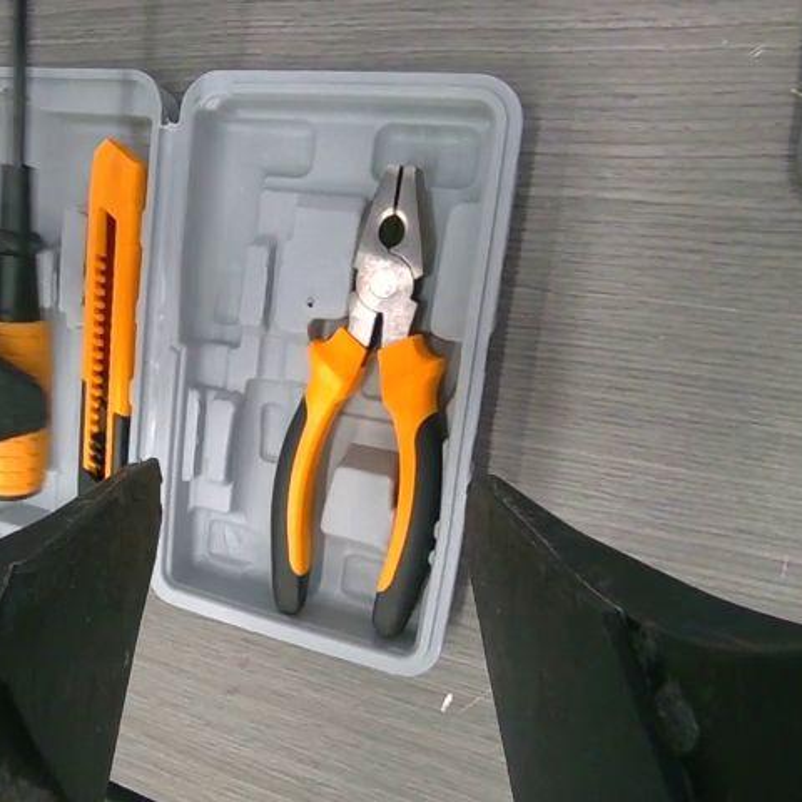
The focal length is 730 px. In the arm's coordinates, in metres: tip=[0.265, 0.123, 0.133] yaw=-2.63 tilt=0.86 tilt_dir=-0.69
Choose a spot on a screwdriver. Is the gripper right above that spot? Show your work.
Screwdriver: pixel (9, 329)
Spot straight below the gripper: (431, 429)
Error right in the image ~ -0.096 m
Error up in the image ~ 0.032 m
Image right, in the arm's axes = (cos(yaw), sin(yaw)) = (cos(-2.63), sin(-2.63)) = (-0.872, -0.490)
Image up, in the arm's axes = (-sin(yaw), cos(yaw)) = (0.490, -0.872)
Move = error right * image right + error up * image up = -0.096 * (-0.872, -0.490) + 0.032 * (0.490, -0.872) = (0.099, 0.019) m
Goal = tip + move = (0.265, 0.123) + (0.099, 0.019) = (0.364, 0.142) m
Distance to move = sqrt(0.099**2 + 0.019**2) = 0.101 m
Lined up (within 0.02 m)? 0.101 >= 0.02, so no
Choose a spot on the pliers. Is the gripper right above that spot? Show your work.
Pliers: pixel (381, 308)
Spot straight below the gripper: (431, 429)
Error right in the image ~ -0.018 m
Error up in the image ~ 0.040 m
Image right, in the arm's axes = (cos(yaw), sin(yaw)) = (cos(-2.63), sin(-2.63)) = (-0.872, -0.490)
Image up, in the arm's axes = (-sin(yaw), cos(yaw)) = (0.490, -0.872)
Move = error right * image right + error up * image up = -0.018 * (-0.872, -0.490) + 0.040 * (0.490, -0.872) = (0.035, -0.026) m
Goal = tip + move = (0.265, 0.123) + (0.035, -0.026) = (0.300, 0.097) m
Distance to move = sqrt(0.035**2 + (-0.026)**2) = 0.044 m
Lined up (within 0.02 m)? 0.044 >= 0.02, so no
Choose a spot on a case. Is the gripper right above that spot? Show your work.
Case: pixel (274, 146)
Spot straight below the gripper: (431, 429)
Error right in the image ~ -0.063 m
Error up in the image ~ 0.100 m
Image right, in the arm's axes = (cos(yaw), sin(yaw)) = (cos(-2.63), sin(-2.63)) = (-0.872, -0.490)
Image up, in the arm's axes = (-sin(yaw), cos(yaw)) = (0.490, -0.872)
Move = error right * image right + error up * image up = -0.063 * (-0.872, -0.490) + 0.100 * (0.490, -0.872) = (0.104, -0.056) m
Goal = tip + move = (0.265, 0.123) + (0.104, -0.056) = (0.369, 0.067) m
Distance to move = sqrt(0.104**2 + (-0.056)**2) = 0.118 m
Lined up (within 0.02 m)? 0.118 >= 0.02, so no
